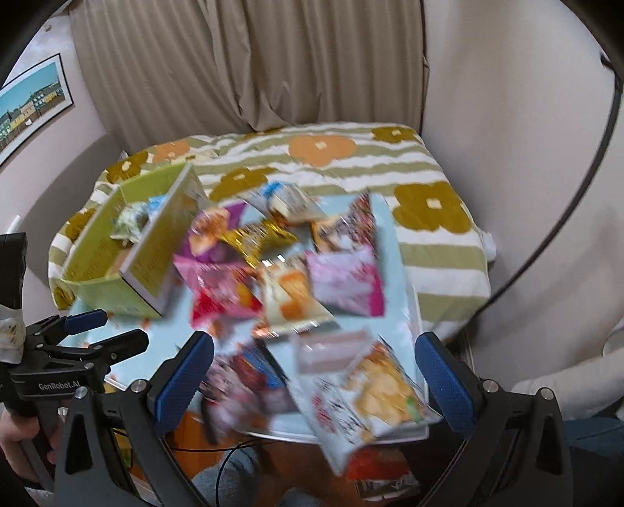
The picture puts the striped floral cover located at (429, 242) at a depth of 557 mm.
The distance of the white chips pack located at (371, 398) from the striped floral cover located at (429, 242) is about 497 mm.
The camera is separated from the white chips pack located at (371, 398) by 162 mm.
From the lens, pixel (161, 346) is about 283 mm away.
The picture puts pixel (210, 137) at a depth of 1159 mm.
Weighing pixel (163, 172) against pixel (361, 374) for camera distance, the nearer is pixel (361, 374).
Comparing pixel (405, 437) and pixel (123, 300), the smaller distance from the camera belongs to pixel (405, 437).
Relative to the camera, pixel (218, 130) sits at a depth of 1168 mm.
